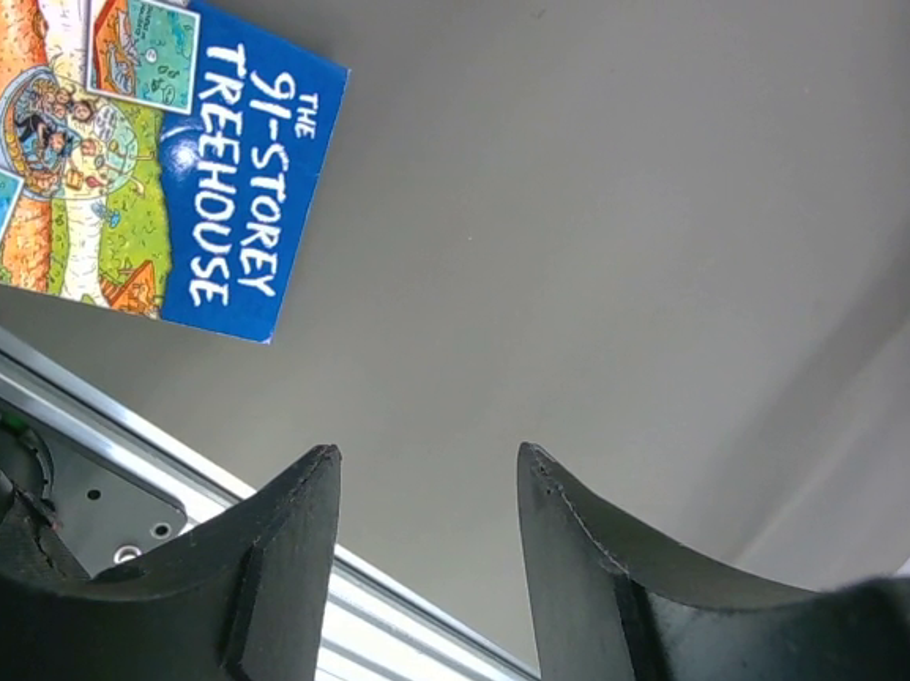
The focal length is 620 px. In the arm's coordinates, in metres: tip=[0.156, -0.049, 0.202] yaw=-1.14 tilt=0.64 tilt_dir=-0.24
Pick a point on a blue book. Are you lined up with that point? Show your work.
Blue book: pixel (119, 158)
Where the gripper would land if it went straight down: (281, 300)
Error right in the image: about -0.059 m
Error up in the image: about 0.066 m
Image right, in the arm's axes = (cos(yaw), sin(yaw)) = (cos(-1.14), sin(-1.14)) = (0.418, -0.909)
Image up, in the arm's axes = (-sin(yaw), cos(yaw)) = (0.909, 0.418)
Move = error right * image right + error up * image up = -0.059 * (0.418, -0.909) + 0.066 * (0.909, 0.418) = (0.035, 0.081) m
Goal = tip + move = (0.156, -0.049) + (0.035, 0.081) = (0.191, 0.032) m
Distance to move = sqrt(0.035^2 + 0.081^2) = 0.088 m
Lined up (within 0.02 m)? 0.088 >= 0.02, so no
